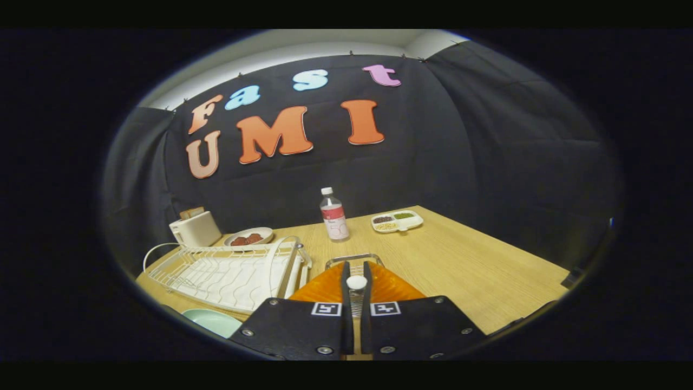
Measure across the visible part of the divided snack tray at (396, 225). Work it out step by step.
Physical size ≈ 16.3 cm
Opposite edges: (371, 224), (421, 218)
Apparent size = √((421 − 371)² + (224 − 218)²) = 50 px
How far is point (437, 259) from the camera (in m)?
0.317
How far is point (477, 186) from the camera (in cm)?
75.6
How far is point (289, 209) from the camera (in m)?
0.699
